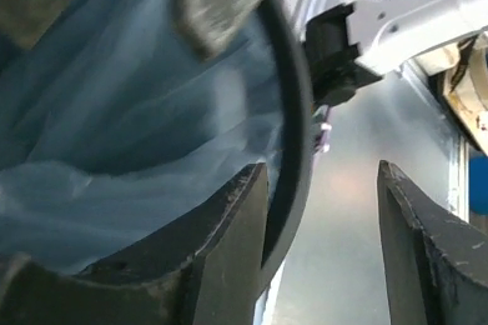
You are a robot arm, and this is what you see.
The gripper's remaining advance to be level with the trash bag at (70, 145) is 2.0in.
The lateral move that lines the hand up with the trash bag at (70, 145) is 4.6in left.
